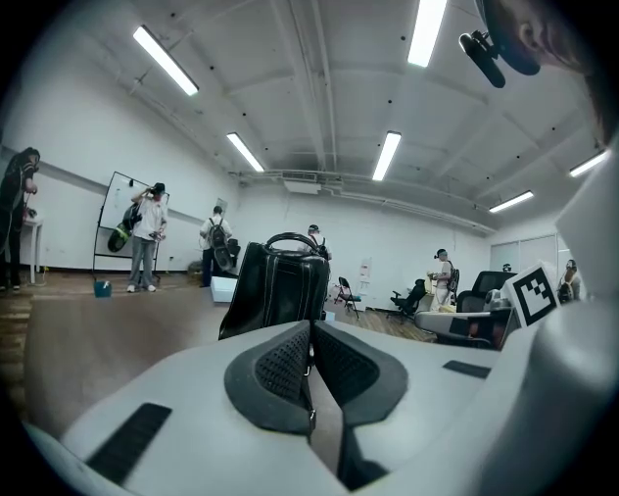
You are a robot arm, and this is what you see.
Q1. Please tell me the depth of the surface at (375, 285) as seen from the camera. Use a full sentence.
A1. Relative to the camera, the surface at (375, 285) sits at a depth of 3.73 metres.

Q2. Please tell me the depth of the surface at (398, 232) as seen from the camera. Use a full sentence.
A2. Relative to the camera, the surface at (398, 232) sits at a depth of 3.79 metres.

Q3. Please tell me the depth of the surface at (181, 243) as seen from the camera. Use a full sentence.
A3. Relative to the camera, the surface at (181, 243) sits at a depth of 3.03 metres.

Q4. Please tell me the depth of the surface at (187, 339) as seen from the camera. Use a full sentence.
A4. Relative to the camera, the surface at (187, 339) sits at a depth of 0.32 metres.

